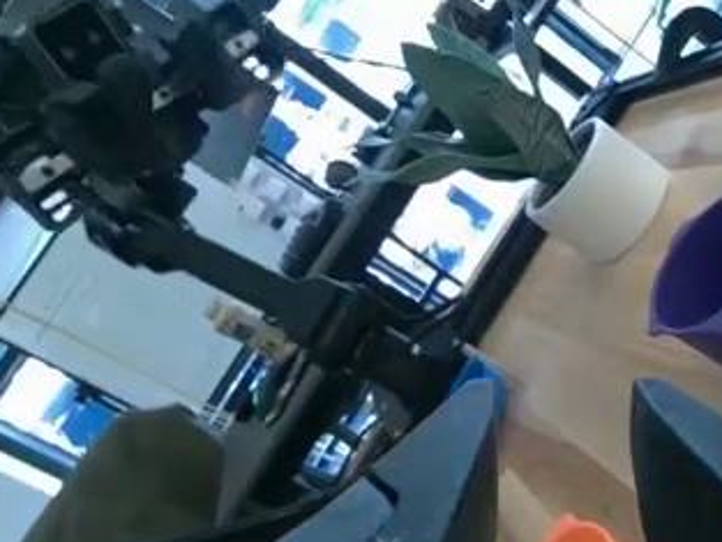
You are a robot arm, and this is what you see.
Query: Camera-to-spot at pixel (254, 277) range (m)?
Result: 0.770
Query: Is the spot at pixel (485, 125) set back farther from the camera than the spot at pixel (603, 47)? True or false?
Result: false
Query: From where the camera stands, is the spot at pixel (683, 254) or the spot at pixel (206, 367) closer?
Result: spot at pixel (683, 254)
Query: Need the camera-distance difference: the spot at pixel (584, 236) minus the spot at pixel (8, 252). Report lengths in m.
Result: -2.796
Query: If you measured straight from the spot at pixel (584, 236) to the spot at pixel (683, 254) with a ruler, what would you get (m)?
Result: 0.197
